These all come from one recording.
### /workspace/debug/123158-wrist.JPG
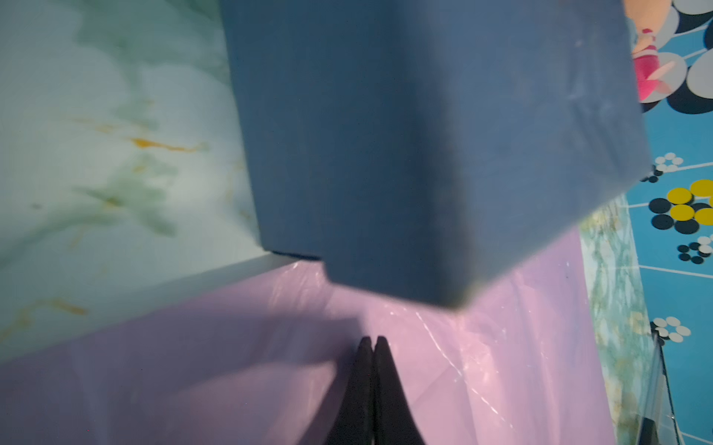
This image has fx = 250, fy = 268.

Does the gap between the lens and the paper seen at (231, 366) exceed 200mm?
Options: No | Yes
No
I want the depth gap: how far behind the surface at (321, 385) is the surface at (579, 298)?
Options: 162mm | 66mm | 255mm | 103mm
162mm
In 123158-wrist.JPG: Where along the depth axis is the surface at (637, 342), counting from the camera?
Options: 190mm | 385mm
385mm
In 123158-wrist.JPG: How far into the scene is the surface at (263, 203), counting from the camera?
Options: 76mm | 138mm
76mm
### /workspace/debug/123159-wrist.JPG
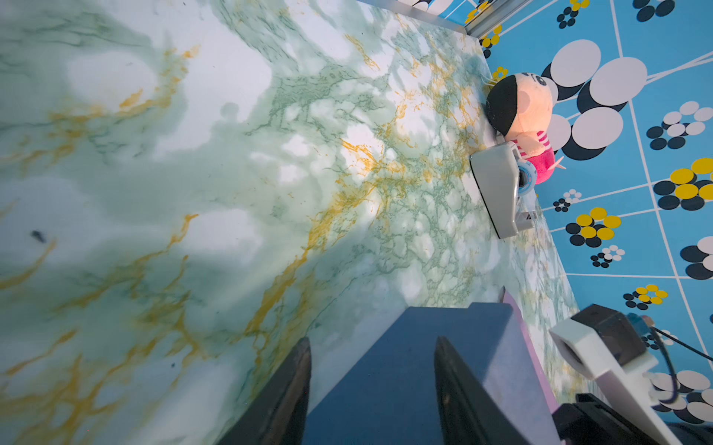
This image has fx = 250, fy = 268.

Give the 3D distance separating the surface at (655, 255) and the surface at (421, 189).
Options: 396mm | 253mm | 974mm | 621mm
621mm
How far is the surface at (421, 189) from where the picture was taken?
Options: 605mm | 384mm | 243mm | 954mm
243mm
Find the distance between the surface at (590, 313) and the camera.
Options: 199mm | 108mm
199mm
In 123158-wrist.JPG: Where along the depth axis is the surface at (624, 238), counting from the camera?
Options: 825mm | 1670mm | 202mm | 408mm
408mm
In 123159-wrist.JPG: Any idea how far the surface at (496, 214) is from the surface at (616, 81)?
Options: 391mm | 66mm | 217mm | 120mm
391mm
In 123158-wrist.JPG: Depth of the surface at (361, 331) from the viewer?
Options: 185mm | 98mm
98mm
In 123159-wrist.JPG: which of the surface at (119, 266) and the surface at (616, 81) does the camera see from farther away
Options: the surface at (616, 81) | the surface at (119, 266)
the surface at (616, 81)
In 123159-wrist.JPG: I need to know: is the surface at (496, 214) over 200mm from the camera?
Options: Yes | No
Yes
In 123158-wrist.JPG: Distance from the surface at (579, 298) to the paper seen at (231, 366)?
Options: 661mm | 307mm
307mm
